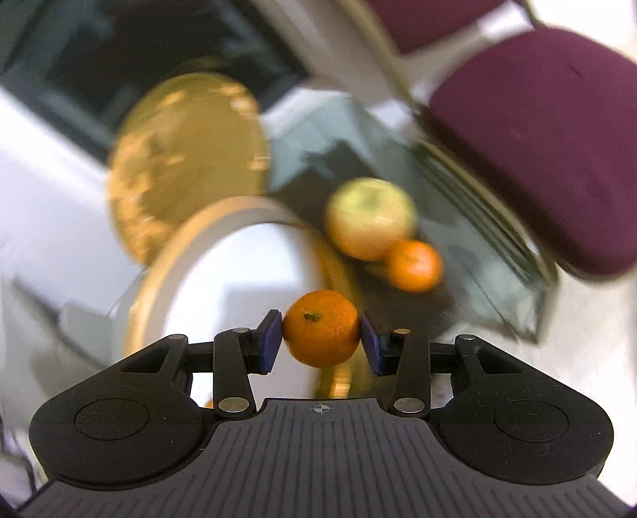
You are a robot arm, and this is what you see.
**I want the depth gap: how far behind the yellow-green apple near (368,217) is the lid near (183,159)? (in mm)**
approximately 160 millimetres

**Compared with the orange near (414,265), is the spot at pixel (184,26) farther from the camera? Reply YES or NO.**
YES

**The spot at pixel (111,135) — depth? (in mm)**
approximately 491 millimetres

